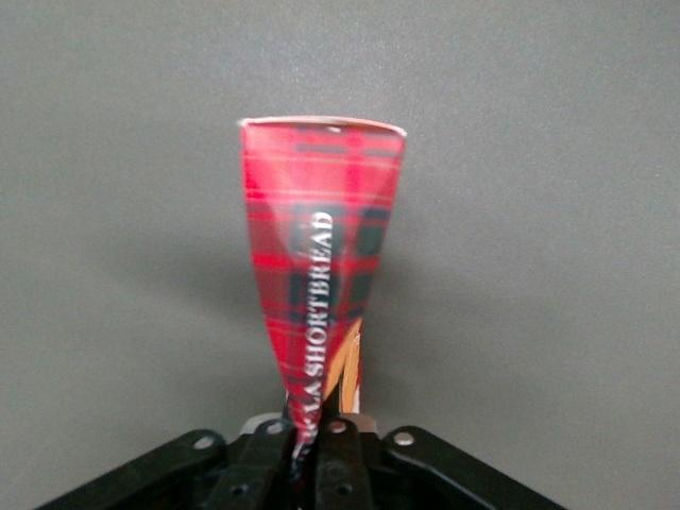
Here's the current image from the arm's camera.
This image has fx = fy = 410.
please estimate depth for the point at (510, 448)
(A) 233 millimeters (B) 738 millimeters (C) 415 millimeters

(A)

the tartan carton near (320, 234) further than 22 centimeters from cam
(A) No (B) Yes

(A)

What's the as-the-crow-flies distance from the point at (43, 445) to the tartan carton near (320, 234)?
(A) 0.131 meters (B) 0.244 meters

(B)

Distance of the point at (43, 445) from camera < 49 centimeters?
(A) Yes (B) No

(A)

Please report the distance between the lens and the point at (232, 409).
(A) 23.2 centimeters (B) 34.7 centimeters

(A)

